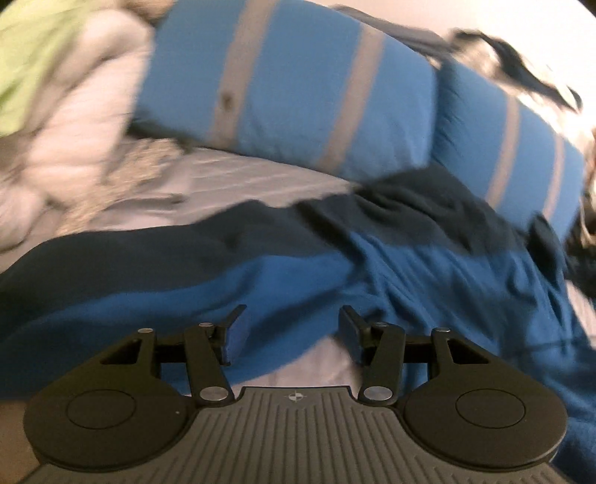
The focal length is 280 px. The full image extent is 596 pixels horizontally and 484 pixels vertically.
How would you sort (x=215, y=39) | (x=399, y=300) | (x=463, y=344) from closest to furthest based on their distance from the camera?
(x=463, y=344) → (x=399, y=300) → (x=215, y=39)

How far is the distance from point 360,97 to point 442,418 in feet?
1.552

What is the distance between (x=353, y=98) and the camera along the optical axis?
16.07 inches

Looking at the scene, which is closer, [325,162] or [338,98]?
[338,98]

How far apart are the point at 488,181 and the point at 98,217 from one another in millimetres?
689

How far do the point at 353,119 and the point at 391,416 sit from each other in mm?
459

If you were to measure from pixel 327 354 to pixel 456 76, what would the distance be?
22.75 inches

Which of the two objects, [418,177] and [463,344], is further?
[418,177]

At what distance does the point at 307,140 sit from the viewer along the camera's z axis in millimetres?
442

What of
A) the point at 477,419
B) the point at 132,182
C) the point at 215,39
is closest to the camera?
the point at 477,419

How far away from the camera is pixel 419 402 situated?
0.178 ft

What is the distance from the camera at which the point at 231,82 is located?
0.371 metres

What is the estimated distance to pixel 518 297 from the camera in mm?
306

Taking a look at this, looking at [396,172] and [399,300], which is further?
[396,172]

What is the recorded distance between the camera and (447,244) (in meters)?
0.344

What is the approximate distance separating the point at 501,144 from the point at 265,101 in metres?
0.504

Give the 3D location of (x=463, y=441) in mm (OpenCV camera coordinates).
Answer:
(37, 44, 40)

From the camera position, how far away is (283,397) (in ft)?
0.198

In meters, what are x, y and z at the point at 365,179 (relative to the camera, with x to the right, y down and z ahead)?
(0.127, -0.125, 0.489)

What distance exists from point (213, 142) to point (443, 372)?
478 mm

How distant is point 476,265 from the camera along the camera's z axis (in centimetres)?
33.2

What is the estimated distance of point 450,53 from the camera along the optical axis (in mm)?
461

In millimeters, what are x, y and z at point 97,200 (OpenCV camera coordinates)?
(-236, -54, 251)
